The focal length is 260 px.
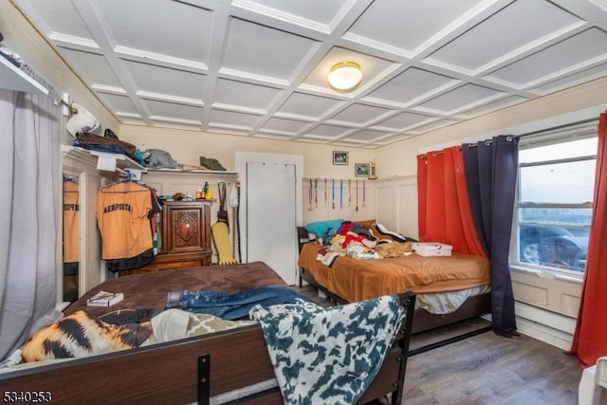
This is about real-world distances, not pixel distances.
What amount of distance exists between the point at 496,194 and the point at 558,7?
5.72 ft

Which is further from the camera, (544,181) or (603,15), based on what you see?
(544,181)

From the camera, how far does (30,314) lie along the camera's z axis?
1.38 metres

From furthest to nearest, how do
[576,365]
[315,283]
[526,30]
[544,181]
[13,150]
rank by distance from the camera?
[315,283] → [544,181] → [576,365] → [526,30] → [13,150]

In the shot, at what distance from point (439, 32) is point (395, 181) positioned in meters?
2.94

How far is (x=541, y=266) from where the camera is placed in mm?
2689

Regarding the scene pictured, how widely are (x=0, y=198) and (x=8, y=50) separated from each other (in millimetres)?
671

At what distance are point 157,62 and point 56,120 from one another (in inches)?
30.4

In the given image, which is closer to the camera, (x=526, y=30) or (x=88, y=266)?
(x=526, y=30)

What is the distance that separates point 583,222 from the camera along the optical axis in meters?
2.39

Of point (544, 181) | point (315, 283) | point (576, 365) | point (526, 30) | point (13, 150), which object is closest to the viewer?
point (13, 150)

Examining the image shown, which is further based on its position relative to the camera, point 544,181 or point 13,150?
point 544,181

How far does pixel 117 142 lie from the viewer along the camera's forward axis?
7.79ft

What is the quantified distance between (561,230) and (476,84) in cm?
165

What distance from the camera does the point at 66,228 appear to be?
205 centimetres

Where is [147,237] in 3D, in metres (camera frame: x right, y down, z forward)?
(-1.63, 0.37, 2.75)

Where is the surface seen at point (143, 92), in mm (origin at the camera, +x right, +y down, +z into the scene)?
(-1513, -1041, 2486)

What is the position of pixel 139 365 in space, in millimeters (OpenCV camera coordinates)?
(-461, 460, 741)

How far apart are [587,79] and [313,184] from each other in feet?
10.7

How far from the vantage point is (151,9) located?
56.9 inches

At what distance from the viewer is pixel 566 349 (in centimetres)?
235

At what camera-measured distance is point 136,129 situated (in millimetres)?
3477

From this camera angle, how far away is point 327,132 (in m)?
3.84
